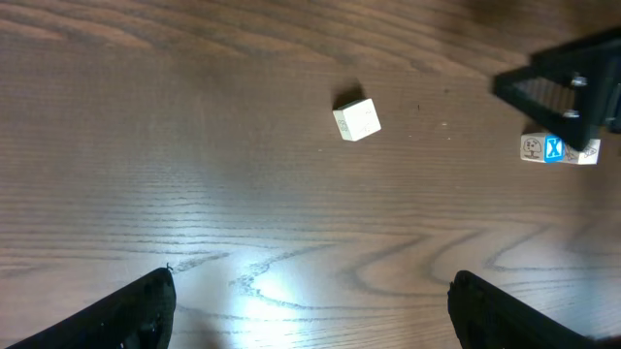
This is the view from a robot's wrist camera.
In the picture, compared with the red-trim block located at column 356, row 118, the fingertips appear lower.
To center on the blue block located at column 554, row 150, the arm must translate right.
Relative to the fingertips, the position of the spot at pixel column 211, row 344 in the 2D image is lower.
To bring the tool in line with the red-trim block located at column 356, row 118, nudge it right.
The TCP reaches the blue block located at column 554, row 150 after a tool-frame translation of 10.8 inches to the right, 2.3 inches down and 10.2 inches forward.
